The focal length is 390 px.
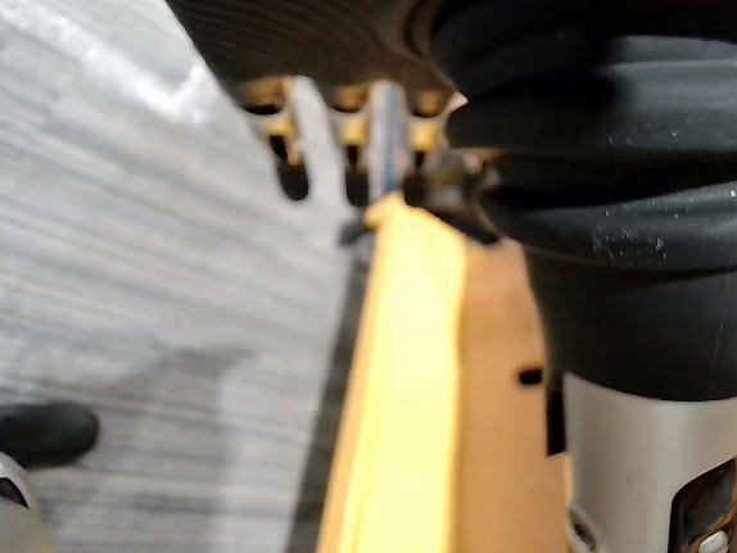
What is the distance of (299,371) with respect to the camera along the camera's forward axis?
676 mm

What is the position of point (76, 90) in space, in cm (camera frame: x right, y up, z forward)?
(-43.3, 27.6, 59.3)

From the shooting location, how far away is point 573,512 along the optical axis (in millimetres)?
72

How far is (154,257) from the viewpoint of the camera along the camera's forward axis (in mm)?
592

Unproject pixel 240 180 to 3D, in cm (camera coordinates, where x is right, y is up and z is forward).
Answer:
(-22.9, 17.3, 71.5)

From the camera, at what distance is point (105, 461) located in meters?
0.490

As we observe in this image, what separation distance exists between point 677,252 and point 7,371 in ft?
2.058

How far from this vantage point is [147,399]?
53.5cm

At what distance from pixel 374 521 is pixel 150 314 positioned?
0.408 metres

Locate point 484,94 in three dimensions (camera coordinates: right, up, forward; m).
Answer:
(0.019, 0.030, 0.065)

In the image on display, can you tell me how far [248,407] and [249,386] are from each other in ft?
0.101

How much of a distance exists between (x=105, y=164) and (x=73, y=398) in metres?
0.331

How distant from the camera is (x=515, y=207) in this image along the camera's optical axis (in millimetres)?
63

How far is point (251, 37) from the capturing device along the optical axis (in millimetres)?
82

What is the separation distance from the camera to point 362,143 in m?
0.149

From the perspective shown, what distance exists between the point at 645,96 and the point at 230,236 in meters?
0.681

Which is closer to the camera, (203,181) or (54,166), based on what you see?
(54,166)

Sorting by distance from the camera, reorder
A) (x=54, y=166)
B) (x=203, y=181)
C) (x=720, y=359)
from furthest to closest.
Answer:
(x=203, y=181)
(x=54, y=166)
(x=720, y=359)

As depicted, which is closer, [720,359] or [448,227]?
[720,359]

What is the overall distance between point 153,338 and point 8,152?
0.305 meters

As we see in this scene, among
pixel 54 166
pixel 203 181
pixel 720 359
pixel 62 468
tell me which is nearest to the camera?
pixel 720 359

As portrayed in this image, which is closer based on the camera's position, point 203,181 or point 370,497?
point 370,497

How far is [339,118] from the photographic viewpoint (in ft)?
0.420
